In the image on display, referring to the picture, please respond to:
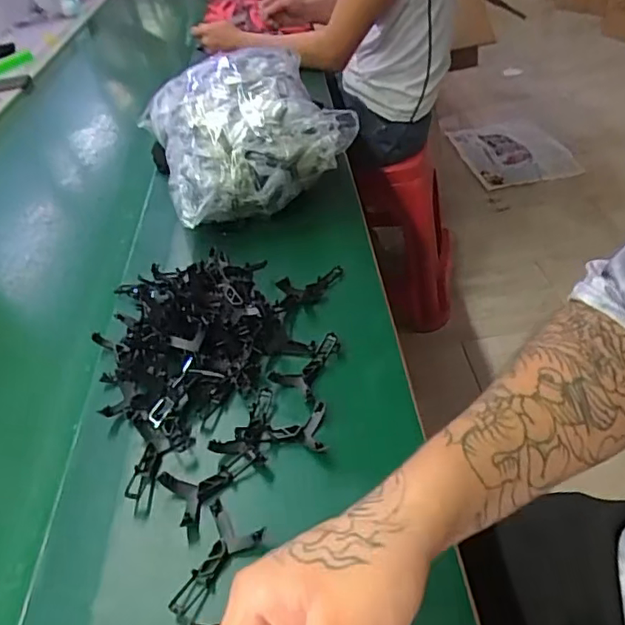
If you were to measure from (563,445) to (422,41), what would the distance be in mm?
974

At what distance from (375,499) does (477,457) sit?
62 mm

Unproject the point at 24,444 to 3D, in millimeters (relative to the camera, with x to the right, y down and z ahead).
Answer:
(-642, 295, 1284)

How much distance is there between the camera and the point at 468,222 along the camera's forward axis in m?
1.778

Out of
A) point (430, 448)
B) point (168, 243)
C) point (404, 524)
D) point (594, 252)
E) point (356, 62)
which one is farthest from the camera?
point (594, 252)

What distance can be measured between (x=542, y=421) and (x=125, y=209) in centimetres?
64.6

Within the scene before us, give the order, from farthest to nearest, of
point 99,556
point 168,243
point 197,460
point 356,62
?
point 356,62 → point 168,243 → point 197,460 → point 99,556

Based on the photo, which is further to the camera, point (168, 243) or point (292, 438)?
point (168, 243)

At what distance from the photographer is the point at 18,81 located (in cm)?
134.5

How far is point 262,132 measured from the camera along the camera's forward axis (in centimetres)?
65.3

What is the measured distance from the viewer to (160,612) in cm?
39.2

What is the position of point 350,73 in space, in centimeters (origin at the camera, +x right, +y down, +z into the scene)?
(8.4, -52.3, 125.3)

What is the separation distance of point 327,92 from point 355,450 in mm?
943

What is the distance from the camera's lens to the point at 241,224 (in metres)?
0.726

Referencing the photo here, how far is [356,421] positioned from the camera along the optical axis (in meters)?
0.492

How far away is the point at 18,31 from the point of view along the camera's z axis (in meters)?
1.723

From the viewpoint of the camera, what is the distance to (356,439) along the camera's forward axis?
0.481 meters

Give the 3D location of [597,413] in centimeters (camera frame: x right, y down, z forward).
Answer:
(17.3, 6.1, 34.9)

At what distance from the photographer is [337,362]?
1.783 ft

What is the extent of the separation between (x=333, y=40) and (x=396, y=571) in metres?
0.991

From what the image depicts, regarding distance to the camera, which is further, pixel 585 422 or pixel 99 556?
pixel 99 556

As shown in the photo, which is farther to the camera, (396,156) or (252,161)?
(396,156)

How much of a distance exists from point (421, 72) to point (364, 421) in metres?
0.898
